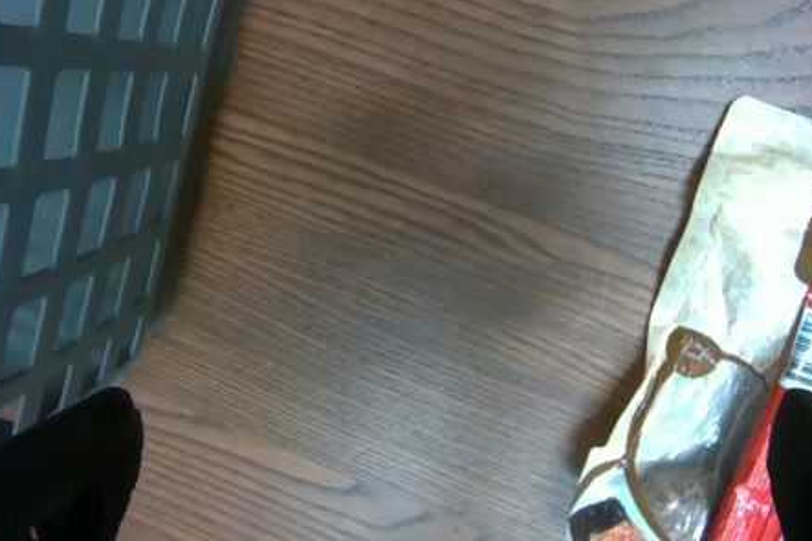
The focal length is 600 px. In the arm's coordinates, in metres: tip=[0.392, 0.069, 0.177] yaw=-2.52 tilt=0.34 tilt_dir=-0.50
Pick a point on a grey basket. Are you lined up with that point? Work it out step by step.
Grey basket: pixel (46, 24)
Where the gripper would land: (505, 228)
Offset right in the image ≈ -0.103 m
Offset up in the image ≈ 0.070 m
Image right, in the arm's axes = (cos(yaw), sin(yaw)) = (cos(-2.52), sin(-2.52)) = (-0.813, -0.582)
Image up, in the arm's axes = (-sin(yaw), cos(yaw)) = (0.582, -0.813)
Move = offset right · image right + offset up · image up = -0.103 · (-0.813, -0.582) + 0.070 · (0.582, -0.813) = (0.124, 0.003) m
Target = tip + move = (0.392, 0.069) + (0.124, 0.003) = (0.516, 0.072) m
Distance to move = √(0.124² + 0.003²) = 0.124 m
Lined up (within 0.02 m)? 0.124 ≥ 0.02, so no
